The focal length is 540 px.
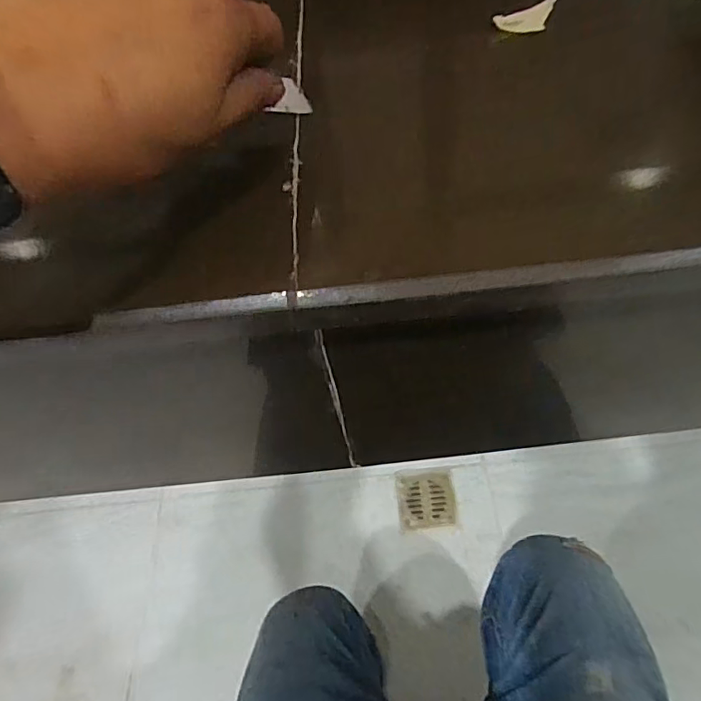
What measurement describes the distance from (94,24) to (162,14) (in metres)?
0.024

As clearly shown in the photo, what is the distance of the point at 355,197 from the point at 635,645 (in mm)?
570

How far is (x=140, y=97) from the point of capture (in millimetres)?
182

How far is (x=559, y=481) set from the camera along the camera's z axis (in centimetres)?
98.4

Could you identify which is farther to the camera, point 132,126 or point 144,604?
point 144,604

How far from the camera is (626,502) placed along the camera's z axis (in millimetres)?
941

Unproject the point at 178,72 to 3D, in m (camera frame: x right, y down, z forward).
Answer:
(-0.060, -0.098, 0.189)

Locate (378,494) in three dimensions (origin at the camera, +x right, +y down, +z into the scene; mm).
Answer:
(54, 267, 1014)

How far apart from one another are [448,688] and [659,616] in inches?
14.05

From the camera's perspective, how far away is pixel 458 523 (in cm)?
95.8

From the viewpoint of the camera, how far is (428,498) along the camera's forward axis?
3.258 ft

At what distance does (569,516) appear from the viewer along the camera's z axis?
94.8 cm

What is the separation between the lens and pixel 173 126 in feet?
0.640

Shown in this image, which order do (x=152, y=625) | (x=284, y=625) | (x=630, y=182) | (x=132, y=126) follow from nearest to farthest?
(x=132, y=126)
(x=630, y=182)
(x=284, y=625)
(x=152, y=625)

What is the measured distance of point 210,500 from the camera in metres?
1.042

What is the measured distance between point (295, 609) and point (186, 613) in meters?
0.358

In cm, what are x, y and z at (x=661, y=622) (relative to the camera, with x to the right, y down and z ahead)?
(49.4, 43.1, 84.6)

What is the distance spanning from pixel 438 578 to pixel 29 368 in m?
0.721

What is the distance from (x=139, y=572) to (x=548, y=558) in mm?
739

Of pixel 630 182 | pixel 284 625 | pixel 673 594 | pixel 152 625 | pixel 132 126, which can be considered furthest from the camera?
pixel 152 625

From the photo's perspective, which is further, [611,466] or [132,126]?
[611,466]

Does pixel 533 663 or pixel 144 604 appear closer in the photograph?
pixel 533 663

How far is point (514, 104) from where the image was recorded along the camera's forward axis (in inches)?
20.44
